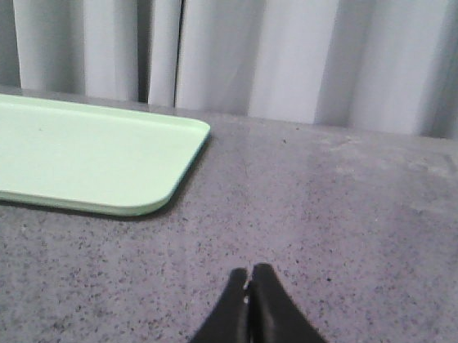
**Along the viewing direction, how far away is the light-green tray at pixel (80, 157)? Report lengths in cm. A rough figure will do.**
42 centimeters.

**How far does the light-green tray at pixel (80, 157) sit to either side of the jaws? Report lengths in cm. A rough figure will do.**
Left by 18 centimeters.

